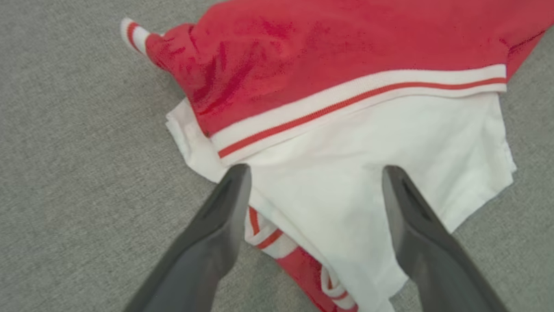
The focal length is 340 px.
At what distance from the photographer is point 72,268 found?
0.530 ft

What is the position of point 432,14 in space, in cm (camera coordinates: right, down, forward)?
(9.2, -8.4, 19.0)

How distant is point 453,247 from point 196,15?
0.195m

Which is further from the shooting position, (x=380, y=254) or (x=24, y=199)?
(x=24, y=199)

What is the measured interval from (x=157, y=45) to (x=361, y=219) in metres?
0.118

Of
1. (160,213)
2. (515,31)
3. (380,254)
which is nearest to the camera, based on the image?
(380,254)

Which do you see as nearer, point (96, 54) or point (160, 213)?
point (160, 213)

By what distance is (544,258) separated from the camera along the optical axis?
177 millimetres

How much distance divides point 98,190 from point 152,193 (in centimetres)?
2.6

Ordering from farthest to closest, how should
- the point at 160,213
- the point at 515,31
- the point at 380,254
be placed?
the point at 515,31
the point at 160,213
the point at 380,254

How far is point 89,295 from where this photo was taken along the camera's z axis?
158mm

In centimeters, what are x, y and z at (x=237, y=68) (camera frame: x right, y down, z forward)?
(-1.8, -4.1, 15.9)

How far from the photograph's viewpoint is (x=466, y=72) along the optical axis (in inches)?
7.09

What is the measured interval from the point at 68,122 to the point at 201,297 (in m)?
0.154

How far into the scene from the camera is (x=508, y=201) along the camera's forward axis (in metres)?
0.182

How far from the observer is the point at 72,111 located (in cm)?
18.7

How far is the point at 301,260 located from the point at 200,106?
8.8 centimetres

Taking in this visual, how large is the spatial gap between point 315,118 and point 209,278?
4.18 inches

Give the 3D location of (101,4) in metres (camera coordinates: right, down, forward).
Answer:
(-0.107, -0.093, 0.213)

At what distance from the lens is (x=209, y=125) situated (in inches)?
6.56

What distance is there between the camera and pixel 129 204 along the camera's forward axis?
172mm

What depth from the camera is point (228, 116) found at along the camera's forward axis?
0.166m
